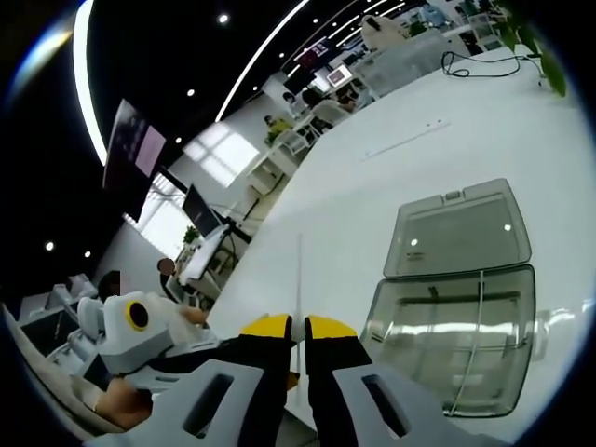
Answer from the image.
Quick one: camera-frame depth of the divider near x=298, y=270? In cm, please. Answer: The depth is 40.0 centimetres.
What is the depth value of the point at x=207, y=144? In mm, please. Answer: 4662 millimetres.
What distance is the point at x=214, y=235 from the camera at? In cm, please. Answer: Estimated at 89.5 centimetres.
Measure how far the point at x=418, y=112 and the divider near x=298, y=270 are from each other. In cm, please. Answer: About 56.2 centimetres.
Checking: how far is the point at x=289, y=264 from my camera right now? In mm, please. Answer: It's 444 millimetres away.
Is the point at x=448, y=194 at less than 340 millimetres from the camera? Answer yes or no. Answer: yes
